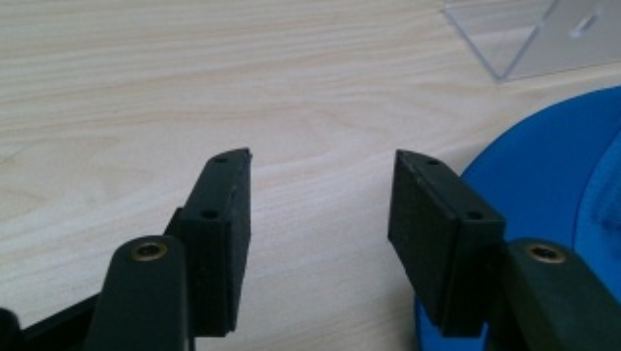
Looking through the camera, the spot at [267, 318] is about 143mm away.
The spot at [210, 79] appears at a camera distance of 200mm.
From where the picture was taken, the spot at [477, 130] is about 207mm away.
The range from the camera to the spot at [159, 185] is 165mm.
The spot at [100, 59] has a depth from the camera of 197mm.
